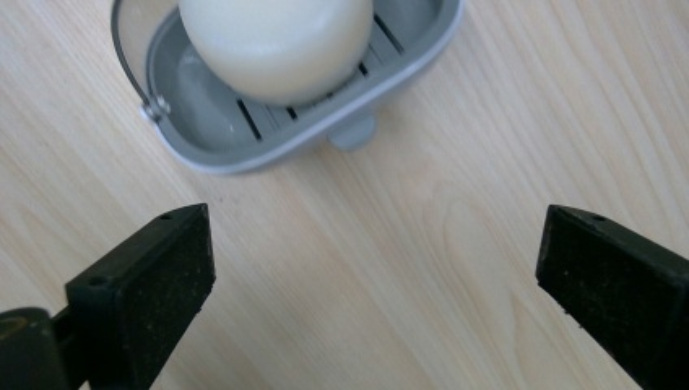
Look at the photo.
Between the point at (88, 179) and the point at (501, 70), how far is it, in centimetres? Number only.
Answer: 22.6
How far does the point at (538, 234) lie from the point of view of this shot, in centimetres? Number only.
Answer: 20.5
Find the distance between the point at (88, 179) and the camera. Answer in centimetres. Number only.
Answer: 18.4
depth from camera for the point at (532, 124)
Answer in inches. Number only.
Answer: 7.6
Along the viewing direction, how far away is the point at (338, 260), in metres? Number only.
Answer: 0.200
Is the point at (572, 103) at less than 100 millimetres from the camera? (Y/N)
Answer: N
